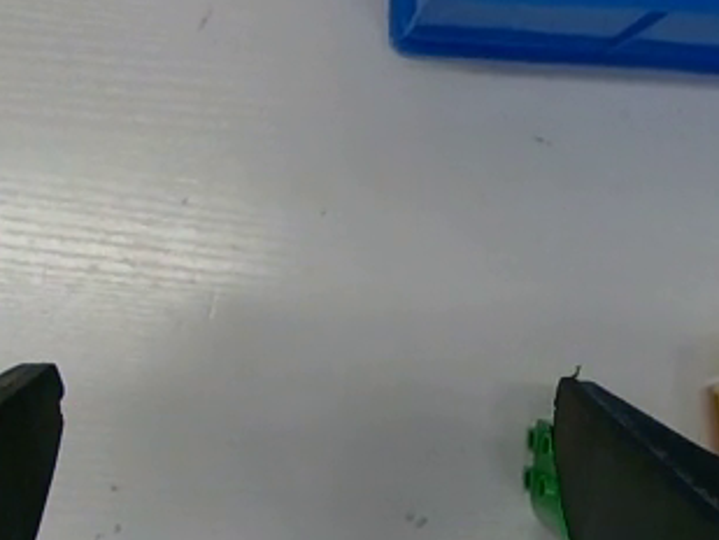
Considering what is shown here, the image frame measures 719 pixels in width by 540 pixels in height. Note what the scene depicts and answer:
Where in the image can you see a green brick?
(540, 475)

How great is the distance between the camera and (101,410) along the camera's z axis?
0.34 metres

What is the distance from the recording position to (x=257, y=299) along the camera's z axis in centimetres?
35.5

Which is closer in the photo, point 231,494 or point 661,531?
point 661,531

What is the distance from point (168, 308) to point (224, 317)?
22mm

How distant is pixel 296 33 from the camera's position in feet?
1.19

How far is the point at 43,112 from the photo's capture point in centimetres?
34.6

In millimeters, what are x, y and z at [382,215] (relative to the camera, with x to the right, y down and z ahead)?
(9, -21, 364)

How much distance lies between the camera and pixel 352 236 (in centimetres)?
36.1

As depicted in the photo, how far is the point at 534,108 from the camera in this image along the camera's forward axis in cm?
37.5

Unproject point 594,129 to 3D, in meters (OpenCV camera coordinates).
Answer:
(0.096, -0.058, 0.379)

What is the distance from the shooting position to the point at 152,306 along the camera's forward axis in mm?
349

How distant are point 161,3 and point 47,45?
0.152 feet

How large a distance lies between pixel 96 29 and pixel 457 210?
0.16 meters

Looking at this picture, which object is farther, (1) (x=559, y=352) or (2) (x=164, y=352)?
(1) (x=559, y=352)

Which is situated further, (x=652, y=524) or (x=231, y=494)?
(x=231, y=494)

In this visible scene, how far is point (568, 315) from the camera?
37.4cm

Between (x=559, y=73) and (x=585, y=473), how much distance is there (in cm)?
27.6
